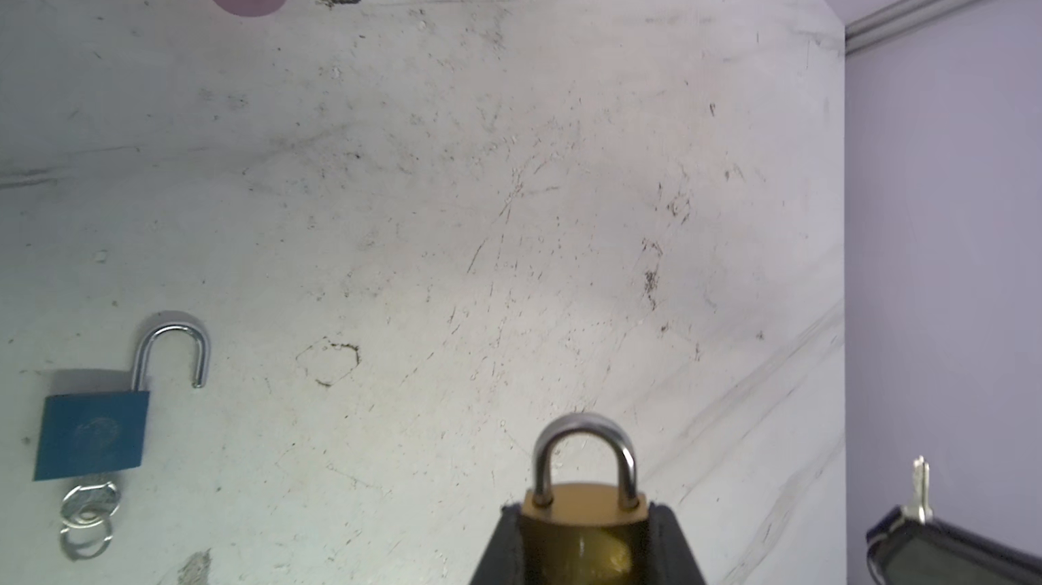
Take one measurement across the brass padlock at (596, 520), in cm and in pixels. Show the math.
Real span ≈ 2.4 cm
Edge pixels: (520, 519), (647, 522)
Span in the image = √((647 − 520)² + (522 − 519)²) = 127 px
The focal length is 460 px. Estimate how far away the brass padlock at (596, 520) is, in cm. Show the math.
Distance from the camera = focal length × real span ÷ span in the image = 460 × 2.4 ÷ 127 = 8.7 cm
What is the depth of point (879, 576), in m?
0.133
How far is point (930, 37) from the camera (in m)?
0.587
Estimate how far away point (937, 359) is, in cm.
54.0
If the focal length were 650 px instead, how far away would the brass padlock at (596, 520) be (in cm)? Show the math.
Distance from the camera = focal length × real span ÷ span in the image = 650 × 2.4 ÷ 127 = 12.3 cm
